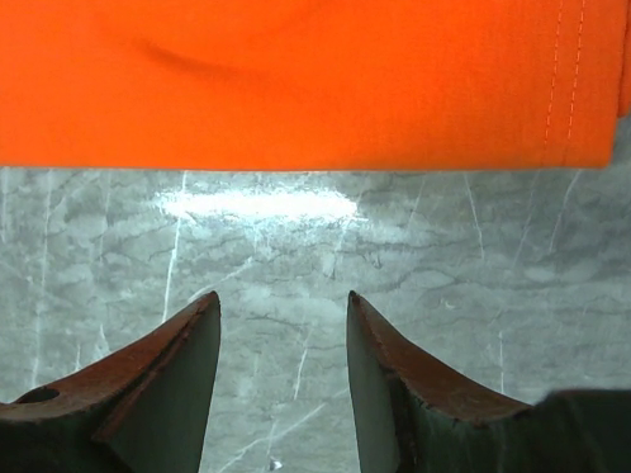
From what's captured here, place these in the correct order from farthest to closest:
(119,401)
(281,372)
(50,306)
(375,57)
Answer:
(50,306), (281,372), (375,57), (119,401)

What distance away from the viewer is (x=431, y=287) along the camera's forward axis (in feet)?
0.662

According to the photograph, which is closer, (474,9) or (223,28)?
(474,9)

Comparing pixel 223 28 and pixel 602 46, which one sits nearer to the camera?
pixel 602 46

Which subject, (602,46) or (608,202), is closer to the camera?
(602,46)

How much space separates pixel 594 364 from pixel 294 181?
13.6cm

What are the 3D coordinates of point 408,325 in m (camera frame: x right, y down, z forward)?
(0.039, 0.037, 0.211)

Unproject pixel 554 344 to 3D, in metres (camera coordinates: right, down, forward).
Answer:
(0.092, 0.042, 0.194)

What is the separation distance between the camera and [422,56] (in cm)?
16.4

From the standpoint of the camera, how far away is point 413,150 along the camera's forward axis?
0.574 ft

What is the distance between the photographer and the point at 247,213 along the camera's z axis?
216 millimetres

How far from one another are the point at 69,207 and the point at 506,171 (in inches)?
8.05

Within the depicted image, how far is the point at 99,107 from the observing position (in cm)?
21.0

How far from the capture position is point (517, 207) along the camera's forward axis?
0.181 meters

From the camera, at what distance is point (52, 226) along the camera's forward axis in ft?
0.838

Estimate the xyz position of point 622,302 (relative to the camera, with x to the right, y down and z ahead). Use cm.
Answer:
(11.0, 2.4, 18.1)

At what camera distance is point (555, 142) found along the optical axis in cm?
15.4

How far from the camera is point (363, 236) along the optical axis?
20.3 centimetres

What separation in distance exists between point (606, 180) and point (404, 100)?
7.3cm

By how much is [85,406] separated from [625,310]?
0.603ft

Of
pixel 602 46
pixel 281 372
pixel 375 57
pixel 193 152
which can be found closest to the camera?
pixel 602 46

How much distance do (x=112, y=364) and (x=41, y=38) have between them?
0.179m

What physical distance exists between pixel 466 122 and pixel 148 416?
13.2cm
